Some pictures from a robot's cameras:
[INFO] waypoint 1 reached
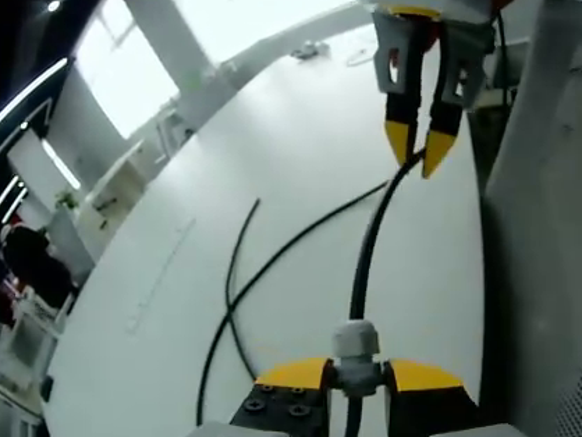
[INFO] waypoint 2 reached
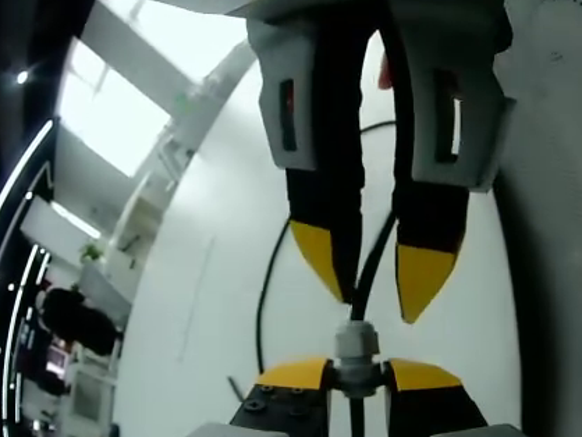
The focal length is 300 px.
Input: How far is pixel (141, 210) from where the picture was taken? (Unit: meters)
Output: approx. 3.20 metres
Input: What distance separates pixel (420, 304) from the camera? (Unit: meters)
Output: approx. 0.10 metres
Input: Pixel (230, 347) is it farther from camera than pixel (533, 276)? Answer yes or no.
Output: yes
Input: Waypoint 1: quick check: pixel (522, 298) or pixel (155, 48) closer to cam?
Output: pixel (522, 298)
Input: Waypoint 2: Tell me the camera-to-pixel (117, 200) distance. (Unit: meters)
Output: approx. 4.02 metres
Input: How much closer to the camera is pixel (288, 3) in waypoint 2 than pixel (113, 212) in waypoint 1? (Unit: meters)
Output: 3.72 metres
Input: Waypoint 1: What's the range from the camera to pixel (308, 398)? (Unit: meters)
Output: approx. 0.08 metres
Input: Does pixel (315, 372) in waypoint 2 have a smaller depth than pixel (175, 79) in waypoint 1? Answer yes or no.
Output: yes
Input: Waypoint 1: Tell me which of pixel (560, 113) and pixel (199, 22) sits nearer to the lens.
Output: pixel (560, 113)
